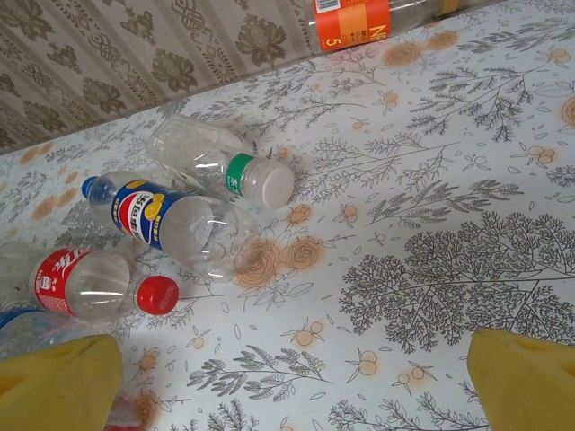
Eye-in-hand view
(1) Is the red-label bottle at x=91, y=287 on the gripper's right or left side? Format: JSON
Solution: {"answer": "left"}
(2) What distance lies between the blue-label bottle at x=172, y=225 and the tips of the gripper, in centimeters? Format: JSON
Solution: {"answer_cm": 20.5}
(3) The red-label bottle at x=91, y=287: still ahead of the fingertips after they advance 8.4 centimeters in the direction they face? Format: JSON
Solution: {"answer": true}
